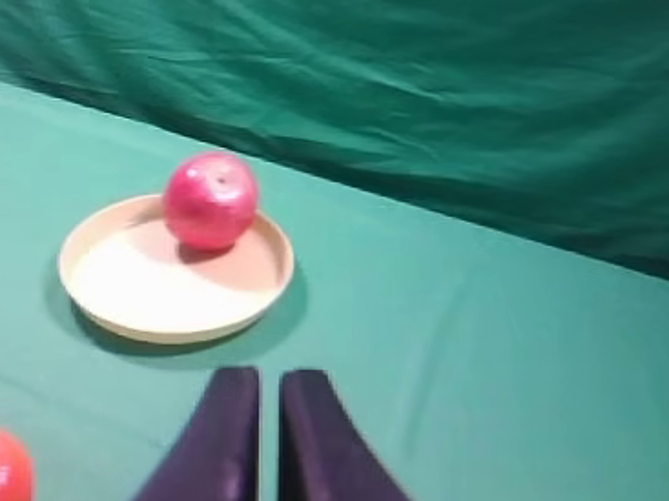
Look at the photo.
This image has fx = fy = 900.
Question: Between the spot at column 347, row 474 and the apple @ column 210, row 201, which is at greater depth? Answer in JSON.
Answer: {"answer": "apple @ column 210, row 201"}

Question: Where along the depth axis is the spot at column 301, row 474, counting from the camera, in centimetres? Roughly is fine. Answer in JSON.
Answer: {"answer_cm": 9}

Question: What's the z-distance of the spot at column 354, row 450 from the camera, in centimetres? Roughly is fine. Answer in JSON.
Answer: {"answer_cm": 10}

